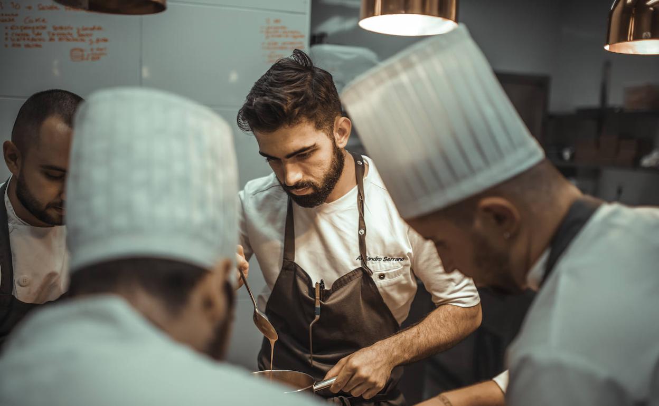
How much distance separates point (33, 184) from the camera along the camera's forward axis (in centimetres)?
145

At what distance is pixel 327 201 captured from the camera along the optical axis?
175 cm

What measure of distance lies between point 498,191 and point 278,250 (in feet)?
3.31

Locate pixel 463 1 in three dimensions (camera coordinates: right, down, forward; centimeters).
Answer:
(103, -156, 399)

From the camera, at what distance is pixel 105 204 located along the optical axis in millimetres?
659

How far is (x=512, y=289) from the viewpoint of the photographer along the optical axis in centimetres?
93

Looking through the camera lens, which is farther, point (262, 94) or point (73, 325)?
point (262, 94)

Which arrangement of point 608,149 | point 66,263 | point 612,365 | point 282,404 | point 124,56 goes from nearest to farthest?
point 282,404, point 612,365, point 66,263, point 124,56, point 608,149

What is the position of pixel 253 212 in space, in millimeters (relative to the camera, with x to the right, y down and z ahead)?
(-268, 34, 1812)

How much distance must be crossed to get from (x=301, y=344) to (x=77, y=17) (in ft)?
6.04

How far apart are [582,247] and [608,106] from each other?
3743mm

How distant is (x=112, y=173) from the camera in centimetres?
67

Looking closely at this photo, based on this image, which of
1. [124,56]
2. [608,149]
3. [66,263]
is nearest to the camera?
[66,263]

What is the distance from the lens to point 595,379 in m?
0.67

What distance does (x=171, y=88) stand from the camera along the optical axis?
254cm

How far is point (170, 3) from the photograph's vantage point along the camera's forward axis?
246 centimetres

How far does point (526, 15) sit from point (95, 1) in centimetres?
400

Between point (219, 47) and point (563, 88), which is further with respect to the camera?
point (563, 88)

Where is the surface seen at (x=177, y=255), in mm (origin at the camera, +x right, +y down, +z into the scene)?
(-194, 67, 656)

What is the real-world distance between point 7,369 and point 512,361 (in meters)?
0.65

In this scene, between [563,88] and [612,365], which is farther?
[563,88]

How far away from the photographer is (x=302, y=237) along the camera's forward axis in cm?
174

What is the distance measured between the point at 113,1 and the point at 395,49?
2903mm
